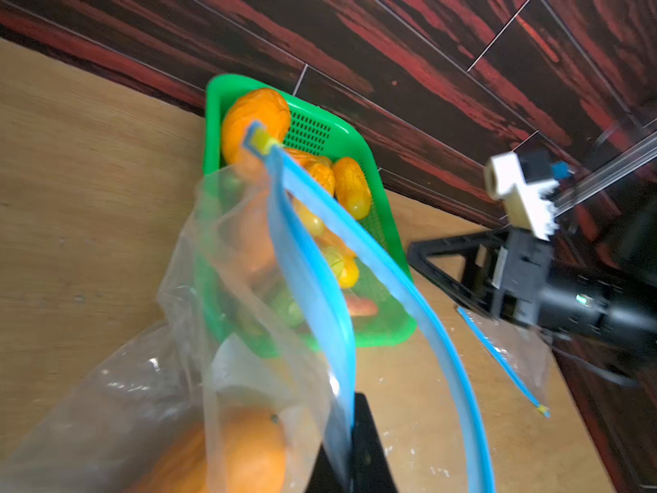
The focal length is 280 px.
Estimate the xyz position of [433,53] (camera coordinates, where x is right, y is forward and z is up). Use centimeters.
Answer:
(15.4, 39.7, 26.4)

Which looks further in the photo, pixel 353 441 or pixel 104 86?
pixel 104 86

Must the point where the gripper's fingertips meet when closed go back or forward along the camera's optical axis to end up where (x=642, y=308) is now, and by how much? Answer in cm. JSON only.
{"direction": "forward", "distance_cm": 8.7}

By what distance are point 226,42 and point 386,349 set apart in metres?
0.459

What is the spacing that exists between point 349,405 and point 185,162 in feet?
1.364

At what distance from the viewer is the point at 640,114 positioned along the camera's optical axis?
1.668 ft

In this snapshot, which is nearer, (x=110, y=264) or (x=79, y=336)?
(x=79, y=336)

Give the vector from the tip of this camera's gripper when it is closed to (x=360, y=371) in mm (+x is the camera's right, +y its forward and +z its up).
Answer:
(40, 284, -110)

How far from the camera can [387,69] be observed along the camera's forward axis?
1.352 feet

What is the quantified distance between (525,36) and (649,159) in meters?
0.459

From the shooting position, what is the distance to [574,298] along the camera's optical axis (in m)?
0.192

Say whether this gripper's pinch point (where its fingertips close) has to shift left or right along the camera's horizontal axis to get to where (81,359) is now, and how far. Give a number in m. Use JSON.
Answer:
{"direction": "left", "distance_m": 0.223}

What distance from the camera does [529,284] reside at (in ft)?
0.620

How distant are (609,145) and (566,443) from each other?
0.591 meters

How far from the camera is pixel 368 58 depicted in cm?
39.7

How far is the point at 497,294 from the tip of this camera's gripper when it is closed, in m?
0.152

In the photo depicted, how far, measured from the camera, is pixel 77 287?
27.9cm

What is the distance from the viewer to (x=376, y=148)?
53.7 cm

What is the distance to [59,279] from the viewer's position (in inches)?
10.84

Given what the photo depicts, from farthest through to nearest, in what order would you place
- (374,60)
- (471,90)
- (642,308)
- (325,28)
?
1. (471,90)
2. (374,60)
3. (325,28)
4. (642,308)

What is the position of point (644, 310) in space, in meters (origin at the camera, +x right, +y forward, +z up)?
(0.223, 0.181, -0.042)

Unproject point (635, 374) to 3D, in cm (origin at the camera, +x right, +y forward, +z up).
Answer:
(22.7, 18.8, -8.8)

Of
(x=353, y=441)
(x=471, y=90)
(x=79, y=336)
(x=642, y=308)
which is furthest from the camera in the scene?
(x=471, y=90)

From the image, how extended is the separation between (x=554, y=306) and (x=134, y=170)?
46.5cm

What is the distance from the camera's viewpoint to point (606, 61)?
0.421 m

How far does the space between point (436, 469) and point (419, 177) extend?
499mm

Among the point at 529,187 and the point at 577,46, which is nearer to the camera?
the point at 529,187
